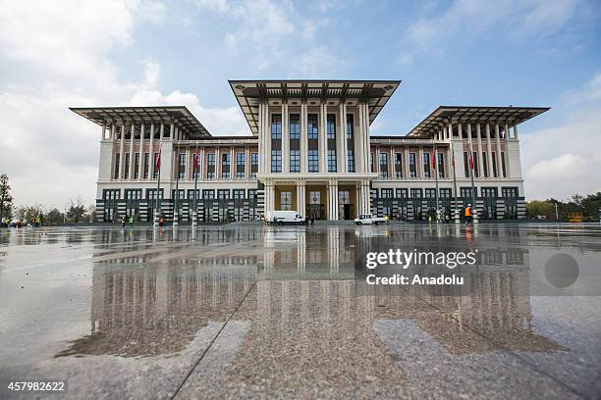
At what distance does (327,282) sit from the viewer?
3.28 metres

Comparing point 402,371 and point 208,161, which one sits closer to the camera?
point 402,371

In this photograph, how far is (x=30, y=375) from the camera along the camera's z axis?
1.33m

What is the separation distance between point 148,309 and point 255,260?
9.67ft

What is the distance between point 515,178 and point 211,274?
59.8 metres

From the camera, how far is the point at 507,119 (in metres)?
51.7

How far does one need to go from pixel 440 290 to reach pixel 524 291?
0.73 m

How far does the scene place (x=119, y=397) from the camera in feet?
3.72

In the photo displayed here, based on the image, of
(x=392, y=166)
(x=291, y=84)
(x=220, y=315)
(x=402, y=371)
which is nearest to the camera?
(x=402, y=371)

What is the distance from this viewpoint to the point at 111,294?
2.86m

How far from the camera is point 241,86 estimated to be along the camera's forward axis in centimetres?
4244

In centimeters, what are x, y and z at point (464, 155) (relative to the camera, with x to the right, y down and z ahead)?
(2827, -768, 5134)

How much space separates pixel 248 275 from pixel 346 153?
4240 centimetres

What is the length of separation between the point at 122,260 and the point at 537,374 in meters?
6.00

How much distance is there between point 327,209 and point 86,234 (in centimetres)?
3410

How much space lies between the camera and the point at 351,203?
48.2m

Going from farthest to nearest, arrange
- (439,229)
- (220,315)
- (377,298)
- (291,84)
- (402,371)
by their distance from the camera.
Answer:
(291,84), (439,229), (377,298), (220,315), (402,371)

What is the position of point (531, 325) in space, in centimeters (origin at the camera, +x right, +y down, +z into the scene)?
(148, 80, 191)

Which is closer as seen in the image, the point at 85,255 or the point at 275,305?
the point at 275,305

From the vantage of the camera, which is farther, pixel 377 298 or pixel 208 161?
pixel 208 161

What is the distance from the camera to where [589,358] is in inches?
54.8

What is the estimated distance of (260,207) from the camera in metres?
44.9

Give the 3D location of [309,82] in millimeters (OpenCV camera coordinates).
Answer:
(1301, -16362, 41656)
